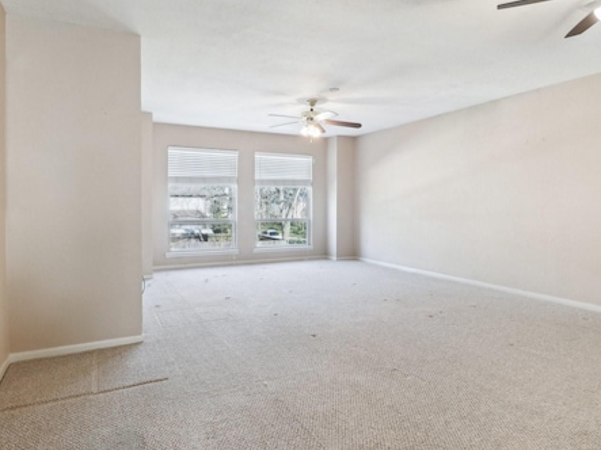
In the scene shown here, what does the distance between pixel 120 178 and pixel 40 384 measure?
1.53 metres

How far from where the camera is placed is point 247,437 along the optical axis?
2067mm

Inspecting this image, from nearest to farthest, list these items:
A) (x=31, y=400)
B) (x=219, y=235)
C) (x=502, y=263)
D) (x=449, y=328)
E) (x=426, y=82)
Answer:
(x=31, y=400)
(x=449, y=328)
(x=426, y=82)
(x=502, y=263)
(x=219, y=235)

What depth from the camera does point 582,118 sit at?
4389 mm

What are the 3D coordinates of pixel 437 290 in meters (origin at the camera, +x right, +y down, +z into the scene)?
(1.77, 0.84, 5.33)

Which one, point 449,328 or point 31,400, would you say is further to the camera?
point 449,328

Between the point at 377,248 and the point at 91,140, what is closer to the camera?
the point at 91,140

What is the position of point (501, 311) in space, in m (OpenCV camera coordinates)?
(2.12, 0.90, 4.36)

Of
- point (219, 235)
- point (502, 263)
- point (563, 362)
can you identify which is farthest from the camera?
point (219, 235)

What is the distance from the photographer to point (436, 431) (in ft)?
6.87

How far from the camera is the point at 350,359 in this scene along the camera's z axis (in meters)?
3.04

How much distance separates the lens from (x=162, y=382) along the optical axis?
2694 mm

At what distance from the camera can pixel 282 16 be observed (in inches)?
118

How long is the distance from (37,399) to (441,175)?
18.2ft

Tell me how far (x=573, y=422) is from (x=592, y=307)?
275 cm

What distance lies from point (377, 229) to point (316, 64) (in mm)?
4211

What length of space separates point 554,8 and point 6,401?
14.1ft

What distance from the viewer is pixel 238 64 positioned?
402cm

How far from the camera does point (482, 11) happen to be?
288cm

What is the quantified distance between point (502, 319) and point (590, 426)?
6.56 ft

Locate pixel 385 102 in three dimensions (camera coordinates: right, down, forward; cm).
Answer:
(114, -164, 546)

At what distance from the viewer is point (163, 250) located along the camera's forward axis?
276 inches

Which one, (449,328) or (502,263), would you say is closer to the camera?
(449,328)
